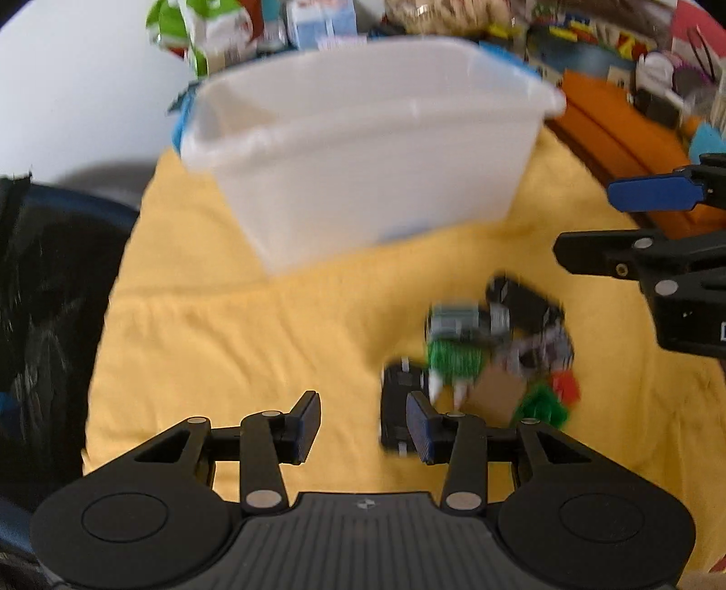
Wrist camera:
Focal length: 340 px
Compute the norm of the vector from the yellow cloth at (236,326) to the small black block at (397,408). Use cm. Answer in JSON.
=> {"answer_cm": 13.7}
From where this photo was taken, how far away is the small black block at (397,408)? Use cm. Answer in JSON.
=> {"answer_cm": 19.9}
Distance of the yellow cloth at (236,326) from the lens? Use cm. Answer in JSON.
=> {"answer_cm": 24.9}
Can you tell if pixel (530,429) is more than 4 cm away from the camera? Answer in JSON.
=> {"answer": true}
I need to know: is the translucent white tub at (372,149) nearer the camera than pixel (159,83) is? Answer in JSON.
=> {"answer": true}
